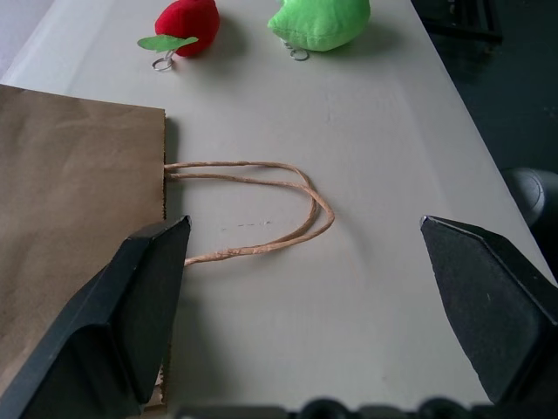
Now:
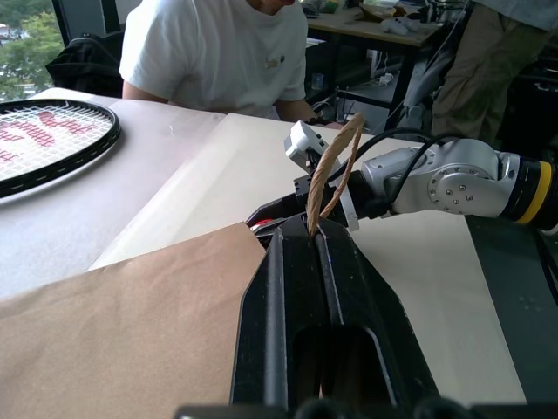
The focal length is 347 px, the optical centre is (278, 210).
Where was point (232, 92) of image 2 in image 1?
out of view
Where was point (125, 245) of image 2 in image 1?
[37, 46]
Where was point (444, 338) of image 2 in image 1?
[399, 78]
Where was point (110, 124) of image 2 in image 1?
out of view
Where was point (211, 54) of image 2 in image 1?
out of view
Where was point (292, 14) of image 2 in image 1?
out of view
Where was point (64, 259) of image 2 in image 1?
out of view
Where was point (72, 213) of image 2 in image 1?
out of view
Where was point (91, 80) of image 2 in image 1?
out of view
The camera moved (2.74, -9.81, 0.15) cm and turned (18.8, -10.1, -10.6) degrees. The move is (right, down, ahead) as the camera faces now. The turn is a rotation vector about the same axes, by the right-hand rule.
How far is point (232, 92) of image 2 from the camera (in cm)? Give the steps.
In image 1: out of view, so can't triangulate
Depth: about 78.8 cm
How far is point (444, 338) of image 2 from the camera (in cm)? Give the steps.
In image 1: (399, 78)
Lens distortion: small
Without the rotation = (399, 78) rotated by (-18.8, 10.1, 10.6) degrees = (476, 222)
Disparity in y = 222 - 338 = -116 px
Pixels from centre = 222 - 210 = 12 px
Depth = (focal length * move down - pixels from centre * move ahead) / disparity = (347 * (-9.81) - 12 * 0.15) / (-116) = (-3404.07 - 1.8) / (-116) = -3405.87 / (-116) = 29.4 cm
